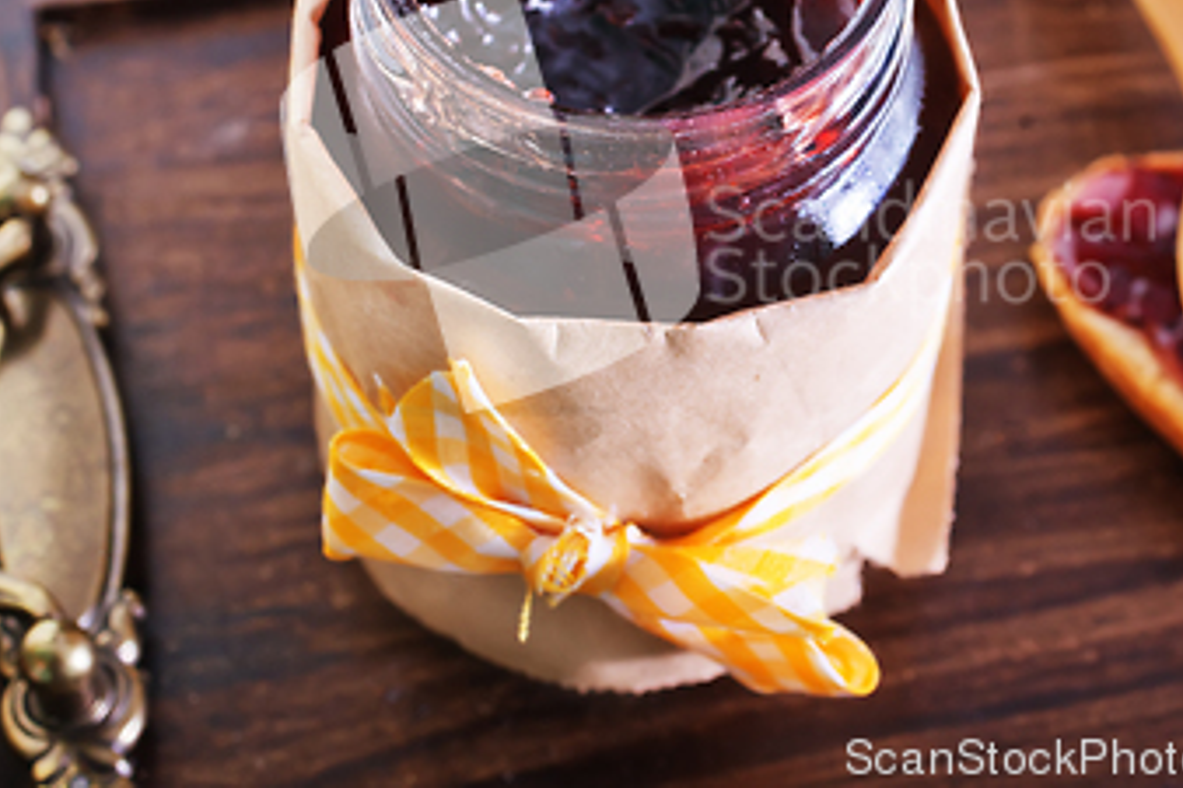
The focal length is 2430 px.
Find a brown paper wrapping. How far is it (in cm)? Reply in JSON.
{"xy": [656, 383], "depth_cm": 28.6}
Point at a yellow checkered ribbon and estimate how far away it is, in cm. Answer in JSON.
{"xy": [568, 544], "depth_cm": 30.5}
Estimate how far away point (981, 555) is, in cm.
36.9
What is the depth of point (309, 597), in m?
0.360
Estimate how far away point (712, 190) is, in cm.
28.1
